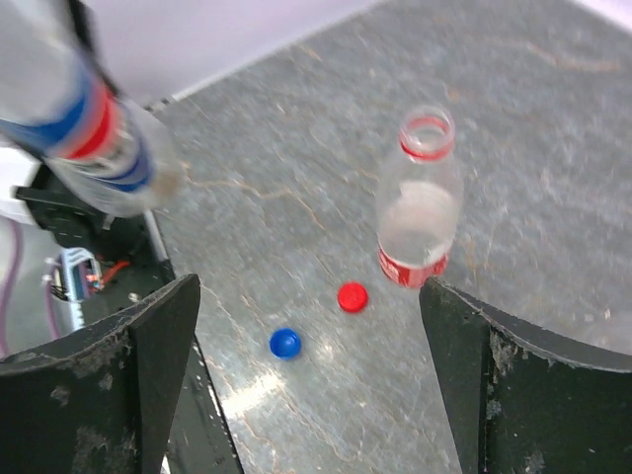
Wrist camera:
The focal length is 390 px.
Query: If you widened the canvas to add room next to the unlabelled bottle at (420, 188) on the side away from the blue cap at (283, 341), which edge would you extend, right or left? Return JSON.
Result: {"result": "right"}
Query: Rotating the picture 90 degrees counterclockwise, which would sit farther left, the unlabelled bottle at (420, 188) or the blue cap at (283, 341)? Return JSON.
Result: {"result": "the unlabelled bottle"}
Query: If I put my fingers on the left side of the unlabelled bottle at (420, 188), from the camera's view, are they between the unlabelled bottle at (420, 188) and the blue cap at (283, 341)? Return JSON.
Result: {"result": "yes"}
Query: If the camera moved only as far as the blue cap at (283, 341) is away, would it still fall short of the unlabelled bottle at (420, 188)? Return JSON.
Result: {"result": "no"}
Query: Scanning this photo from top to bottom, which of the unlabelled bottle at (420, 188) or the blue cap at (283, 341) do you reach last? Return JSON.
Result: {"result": "the blue cap"}
